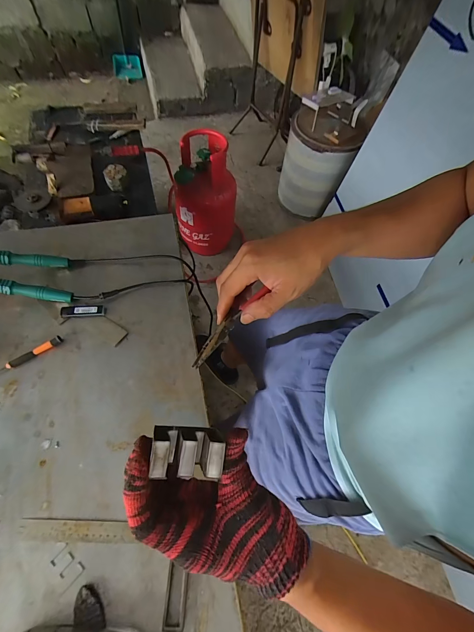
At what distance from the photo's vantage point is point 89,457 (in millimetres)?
463

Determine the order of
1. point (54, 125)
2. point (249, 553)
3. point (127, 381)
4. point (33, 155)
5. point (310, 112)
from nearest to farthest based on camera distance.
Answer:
point (249, 553)
point (127, 381)
point (33, 155)
point (54, 125)
point (310, 112)

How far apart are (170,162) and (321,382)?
81.42 inches

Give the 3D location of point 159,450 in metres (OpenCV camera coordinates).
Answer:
(-0.055, 0.096, 0.206)

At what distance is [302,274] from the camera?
0.30 metres

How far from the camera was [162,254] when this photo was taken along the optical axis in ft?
2.12

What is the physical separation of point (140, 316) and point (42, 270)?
250mm

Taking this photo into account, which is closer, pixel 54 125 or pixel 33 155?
pixel 33 155

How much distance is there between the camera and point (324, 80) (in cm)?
170.0

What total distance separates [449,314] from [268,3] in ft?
6.92

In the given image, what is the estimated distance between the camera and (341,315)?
52.1 cm

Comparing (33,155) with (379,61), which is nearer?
(33,155)

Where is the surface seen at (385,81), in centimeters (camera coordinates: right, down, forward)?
(101.5, -159.6, 195.3)

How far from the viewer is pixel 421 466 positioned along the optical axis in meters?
0.27

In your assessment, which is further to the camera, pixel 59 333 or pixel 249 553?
pixel 59 333

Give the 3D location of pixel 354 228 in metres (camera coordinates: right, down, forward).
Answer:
(0.130, -0.096, 0.317)

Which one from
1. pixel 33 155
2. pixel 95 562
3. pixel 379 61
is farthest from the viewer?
pixel 379 61

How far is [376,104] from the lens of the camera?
2.01 metres

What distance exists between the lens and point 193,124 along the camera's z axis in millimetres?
2191

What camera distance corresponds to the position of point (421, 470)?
27.1 centimetres

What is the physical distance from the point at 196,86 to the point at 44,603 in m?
2.70

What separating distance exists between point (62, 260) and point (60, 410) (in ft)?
1.02

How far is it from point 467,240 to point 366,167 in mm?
1493
